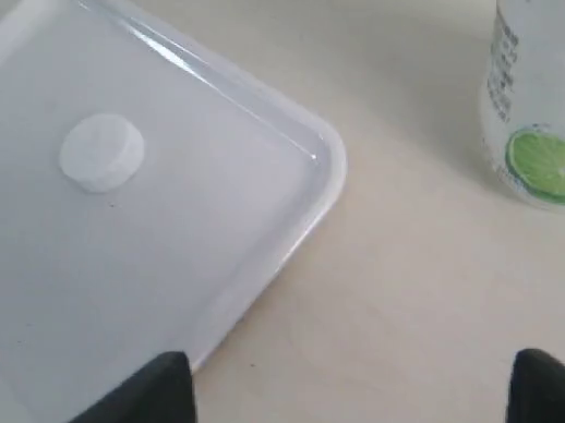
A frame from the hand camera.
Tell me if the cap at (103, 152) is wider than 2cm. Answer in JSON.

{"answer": true}

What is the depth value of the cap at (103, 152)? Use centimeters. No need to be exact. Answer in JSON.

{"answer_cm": 27}

